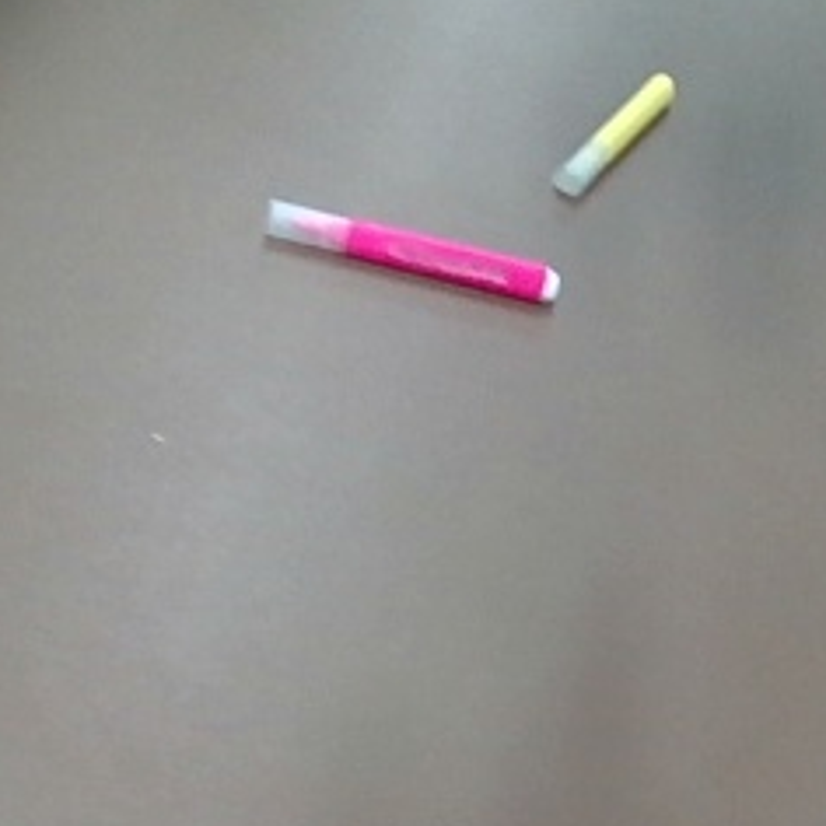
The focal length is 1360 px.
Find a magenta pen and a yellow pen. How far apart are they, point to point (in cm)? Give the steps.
Magenta pen: pixel (418, 253), depth ≈ 61.1 cm
Yellow pen: pixel (652, 103), depth ≈ 73.8 cm
Gap across the image ≈ 17.6 cm
Depth gap = 73.8 - 61.1 = 12.7 cm
Total distance = √(gap across the image² + depth gap²) = √(17.6² + 12.7²) = 21.7 cm
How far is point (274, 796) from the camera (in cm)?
43.1
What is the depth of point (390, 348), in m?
0.58
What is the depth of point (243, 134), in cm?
65.7
